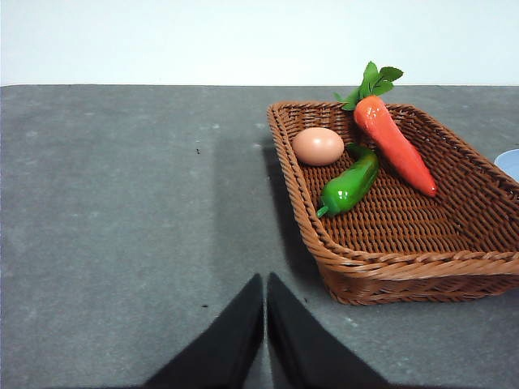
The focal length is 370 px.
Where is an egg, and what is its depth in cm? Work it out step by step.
Pixel: (318, 146)
Endpoints: (317, 127), (317, 166)
Apparent span = 166 - 127 = 39 px
Real span ≈ 4.4 cm
Distance from the camera = focal length · real span / apparent span = 370 · 4.4 / 39 = 41.7 cm
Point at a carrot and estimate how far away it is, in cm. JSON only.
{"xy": [392, 143], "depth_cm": 40.2}
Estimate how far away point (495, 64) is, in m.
0.789
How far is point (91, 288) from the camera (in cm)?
27.0
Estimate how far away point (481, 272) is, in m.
0.222
